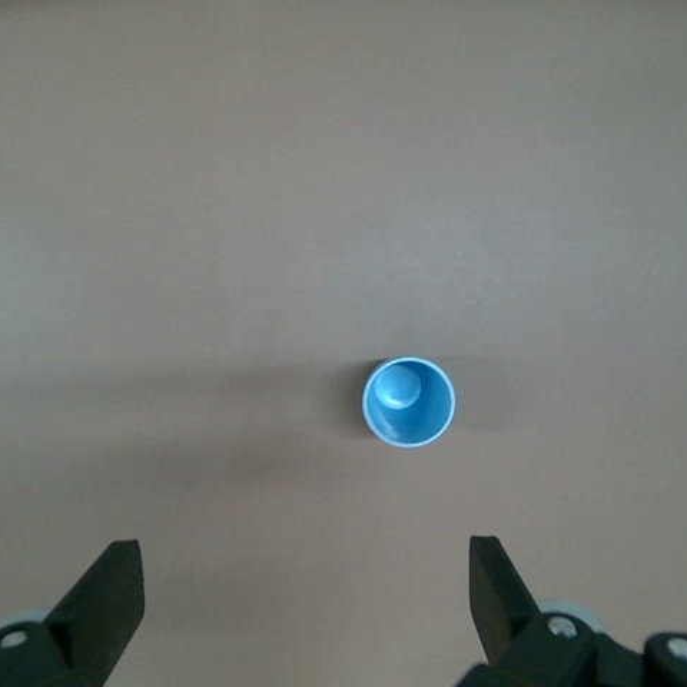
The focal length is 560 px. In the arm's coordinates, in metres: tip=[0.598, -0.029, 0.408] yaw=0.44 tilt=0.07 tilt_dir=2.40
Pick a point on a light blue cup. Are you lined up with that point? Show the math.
Light blue cup: pixel (407, 400)
Going straight down, the gripper lands at: (339, 382)
Gap right in the image ≈ 0.071 m
Gap up in the image ≈ -0.019 m
Image right, in the arm's axes = (cos(yaw), sin(yaw)) = (cos(0.44), sin(0.44)) = (0.905, 0.426)
Image up, in the arm's axes = (-sin(yaw), cos(yaw)) = (-0.426, 0.905)
Move = gap right · image right + gap up · image up = 0.071 · (0.905, 0.426) + (-0.019) · (-0.426, 0.905) = (0.072, 0.013) m
Target = tip + move = (0.598, -0.029) + (0.072, 0.013) = (0.670, -0.016) m
Length of the move = √(0.072² + 0.013²) = 0.073 m
Lined up (within 0.02 m)? 0.073 ≥ 0.02, so no
